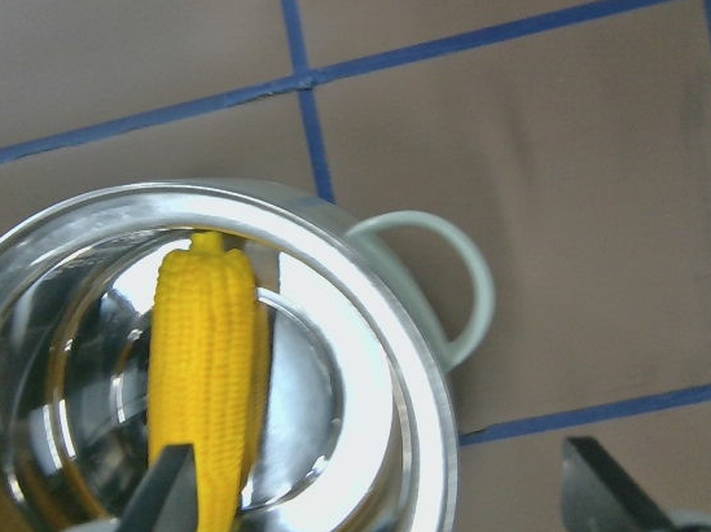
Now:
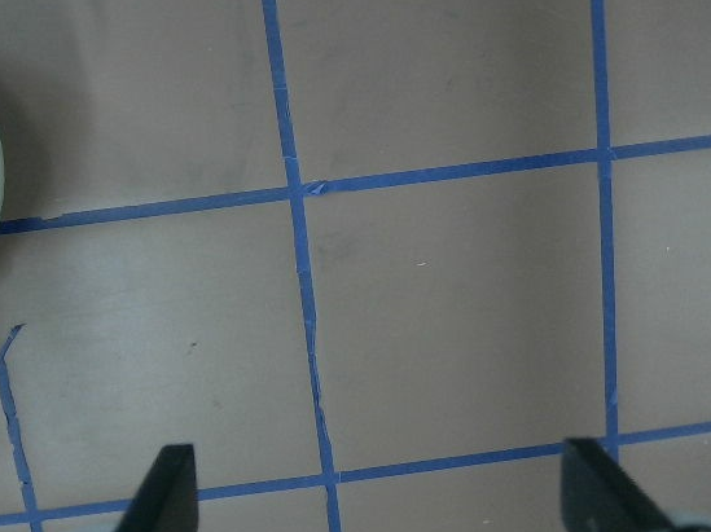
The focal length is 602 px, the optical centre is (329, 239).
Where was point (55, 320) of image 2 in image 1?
out of view
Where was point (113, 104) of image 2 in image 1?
[547, 289]
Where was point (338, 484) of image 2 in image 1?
out of view
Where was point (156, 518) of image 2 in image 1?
on the gripper
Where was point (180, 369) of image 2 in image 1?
out of view
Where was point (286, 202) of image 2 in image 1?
out of view
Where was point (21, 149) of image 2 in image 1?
hidden
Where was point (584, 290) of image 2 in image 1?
out of view
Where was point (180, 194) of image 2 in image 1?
[632, 391]
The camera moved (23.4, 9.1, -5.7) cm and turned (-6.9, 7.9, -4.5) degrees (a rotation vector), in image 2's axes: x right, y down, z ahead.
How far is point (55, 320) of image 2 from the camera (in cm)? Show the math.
Match in image 1: out of view, so can't triangulate
Estimated depth ≈ 46.0 cm
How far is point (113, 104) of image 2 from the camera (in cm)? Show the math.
Match in image 1: (547, 289)
Lens distortion: small
With the camera's turn undone = (547, 289) rotated by (6.9, -7.9, 4.5) degrees = (455, 229)
Disparity in x = 455 - 113 = 342 px
Pixels from centre = 455 - 329 = 126 px
Depth = (focal length * move right - pixels from centre * move ahead) / disparity = (602 * 23.4 - 126 * (-5.7)) / 342 = (14086.8 - (-718.2)) / 342 = 14805 / 342 = 43.3 cm
